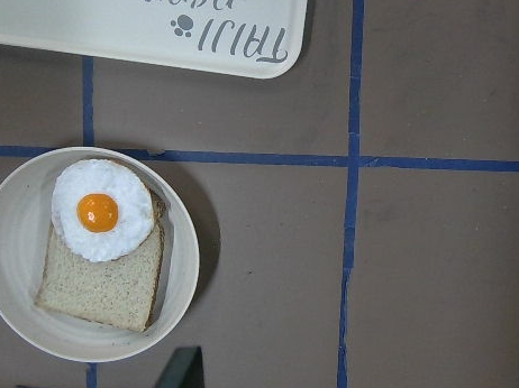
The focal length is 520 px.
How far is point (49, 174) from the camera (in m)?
0.472
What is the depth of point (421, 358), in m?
0.504
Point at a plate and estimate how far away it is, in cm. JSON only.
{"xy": [17, 216], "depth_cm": 48.0}
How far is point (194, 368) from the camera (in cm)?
13.6
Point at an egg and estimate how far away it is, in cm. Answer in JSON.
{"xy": [101, 205], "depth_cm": 45.9}
